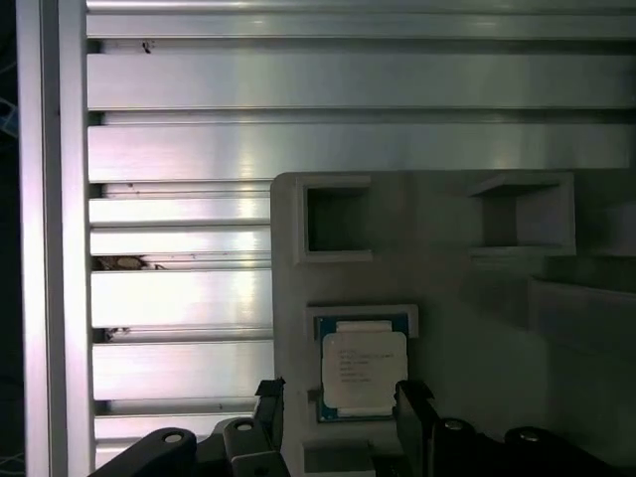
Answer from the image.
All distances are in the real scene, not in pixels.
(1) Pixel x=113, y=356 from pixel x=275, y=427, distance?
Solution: 14.0 cm
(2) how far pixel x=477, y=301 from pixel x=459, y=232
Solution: 4.0 cm
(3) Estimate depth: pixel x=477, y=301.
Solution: 21.5 cm
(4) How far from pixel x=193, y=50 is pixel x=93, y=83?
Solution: 5.7 cm
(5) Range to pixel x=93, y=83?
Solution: 21.4 cm
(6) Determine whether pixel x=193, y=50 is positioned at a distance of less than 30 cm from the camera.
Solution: Yes
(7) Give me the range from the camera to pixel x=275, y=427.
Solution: 11.8 cm
